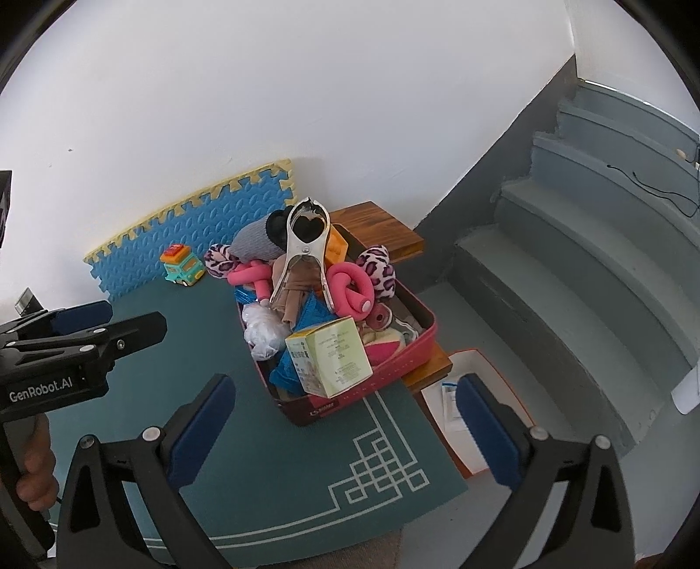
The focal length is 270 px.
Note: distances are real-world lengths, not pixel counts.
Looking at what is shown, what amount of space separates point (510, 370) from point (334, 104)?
35.07 inches

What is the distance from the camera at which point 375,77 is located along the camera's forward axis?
473 millimetres

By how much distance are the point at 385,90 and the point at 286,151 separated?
288mm

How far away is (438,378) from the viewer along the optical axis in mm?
294

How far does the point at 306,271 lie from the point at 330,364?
0.106 meters

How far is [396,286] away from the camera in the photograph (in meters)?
0.308

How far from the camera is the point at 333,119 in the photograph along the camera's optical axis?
20.42 inches

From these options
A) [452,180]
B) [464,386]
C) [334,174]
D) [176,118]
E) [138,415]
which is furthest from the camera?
[452,180]

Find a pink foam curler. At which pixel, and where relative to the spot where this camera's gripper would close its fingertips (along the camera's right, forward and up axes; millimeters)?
[350, 285], offset (3, 134, 49)

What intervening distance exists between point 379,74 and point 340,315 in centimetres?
59.9

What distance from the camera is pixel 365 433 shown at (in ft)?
0.776

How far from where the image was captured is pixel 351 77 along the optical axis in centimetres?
46.0

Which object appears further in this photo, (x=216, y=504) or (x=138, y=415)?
(x=138, y=415)

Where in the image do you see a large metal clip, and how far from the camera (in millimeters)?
(306,249), 240 millimeters

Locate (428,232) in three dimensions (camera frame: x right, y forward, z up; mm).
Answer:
(263, 824, 213)

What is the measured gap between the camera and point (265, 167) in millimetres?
509

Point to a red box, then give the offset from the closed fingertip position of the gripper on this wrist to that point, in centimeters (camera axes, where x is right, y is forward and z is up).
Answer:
(405, 361), offset (5.6, 12.5, -2.5)

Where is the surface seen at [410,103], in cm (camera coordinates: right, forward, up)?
(16.3, 54.1, 49.6)

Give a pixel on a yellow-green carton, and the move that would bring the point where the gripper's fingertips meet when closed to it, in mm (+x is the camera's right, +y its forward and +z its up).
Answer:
(335, 355), offset (-9, 65, -5)

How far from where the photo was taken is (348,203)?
669 mm

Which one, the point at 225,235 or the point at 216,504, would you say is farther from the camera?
the point at 225,235
